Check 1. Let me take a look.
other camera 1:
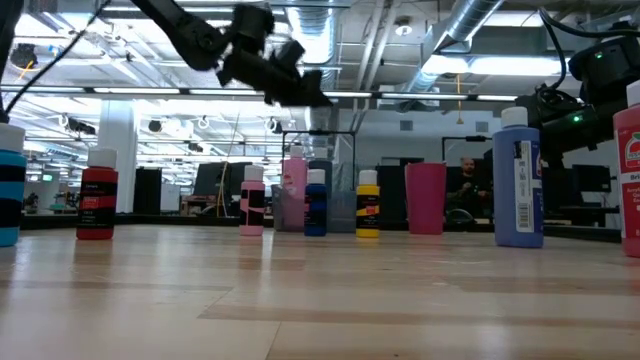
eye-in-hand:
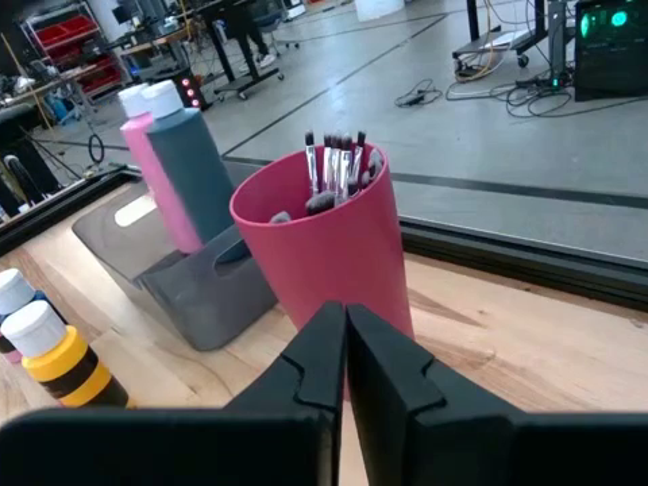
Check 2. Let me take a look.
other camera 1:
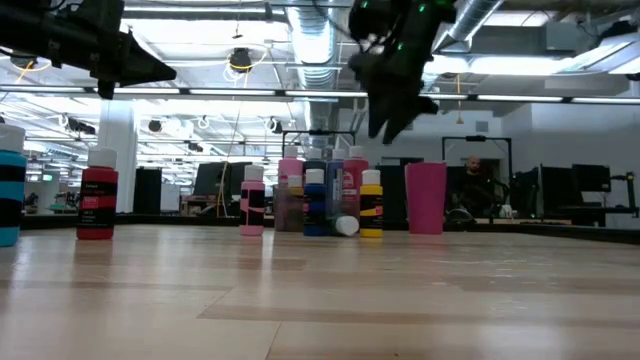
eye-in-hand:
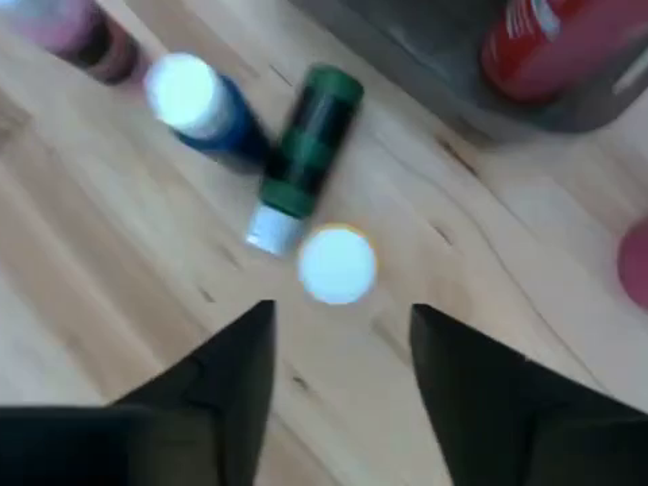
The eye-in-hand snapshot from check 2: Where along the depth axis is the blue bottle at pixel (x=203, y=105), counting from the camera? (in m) ~0.16 meters.
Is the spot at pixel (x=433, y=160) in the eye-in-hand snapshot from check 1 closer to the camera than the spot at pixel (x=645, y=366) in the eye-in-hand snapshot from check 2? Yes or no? No.
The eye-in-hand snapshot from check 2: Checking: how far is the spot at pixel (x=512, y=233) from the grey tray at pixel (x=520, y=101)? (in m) ~0.07 meters.
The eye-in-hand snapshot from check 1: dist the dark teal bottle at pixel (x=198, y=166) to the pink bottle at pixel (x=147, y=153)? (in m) ~0.04 meters.
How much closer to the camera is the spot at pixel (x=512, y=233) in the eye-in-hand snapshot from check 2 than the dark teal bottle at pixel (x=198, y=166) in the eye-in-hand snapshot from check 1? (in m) 0.06 meters.
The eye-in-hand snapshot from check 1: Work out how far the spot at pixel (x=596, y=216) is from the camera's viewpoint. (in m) ~1.61 meters.
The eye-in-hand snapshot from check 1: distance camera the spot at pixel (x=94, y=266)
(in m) ~0.50 meters.
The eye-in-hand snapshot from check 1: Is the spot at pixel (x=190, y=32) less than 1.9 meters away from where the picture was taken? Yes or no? No.
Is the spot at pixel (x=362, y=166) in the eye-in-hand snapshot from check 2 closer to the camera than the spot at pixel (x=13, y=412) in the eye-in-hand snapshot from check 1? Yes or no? Yes.
